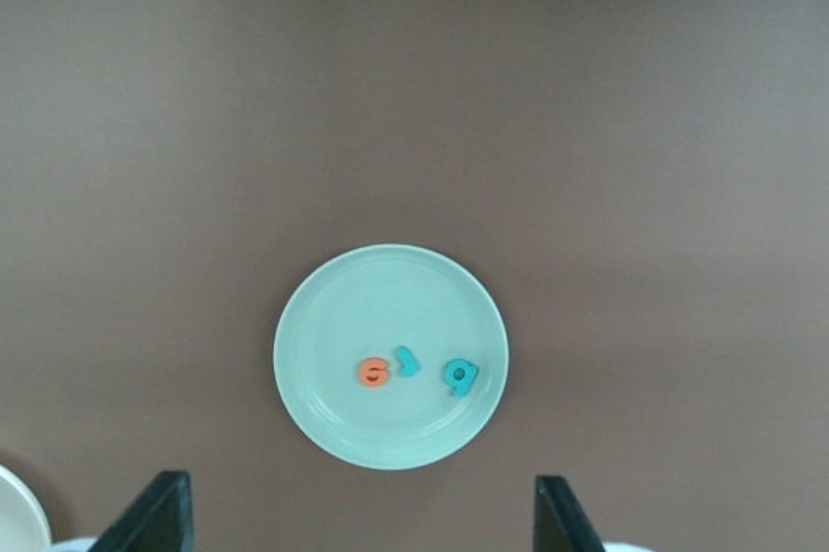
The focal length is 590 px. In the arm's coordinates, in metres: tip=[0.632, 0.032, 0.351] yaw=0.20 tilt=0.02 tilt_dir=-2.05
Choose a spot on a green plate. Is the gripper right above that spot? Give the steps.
Green plate: pixel (373, 297)
Spot straight below the gripper: (396, 289)
Gap right in the picture ≈ -0.020 m
Gap up in the picture ≈ -0.006 m
Picture right, in the arm's axes = (cos(yaw), sin(yaw)) = (cos(0.20), sin(0.20)) = (0.980, 0.199)
Picture up, in the arm's axes = (-sin(yaw), cos(yaw)) = (-0.199, 0.980)
Move = gap right × picture right + gap up × picture up = -0.020 × (0.980, 0.199) + (-0.006) × (-0.199, 0.980) = (-0.018, -0.010) m
New position = tip + move = (0.632, 0.032) + (-0.018, -0.010) = (0.614, 0.022) m
Length of the move = √((-0.018)² + (-0.010)²) = 0.021 m
Lined up (within 0.02 m)? 0.021 ≥ 0.02, so no
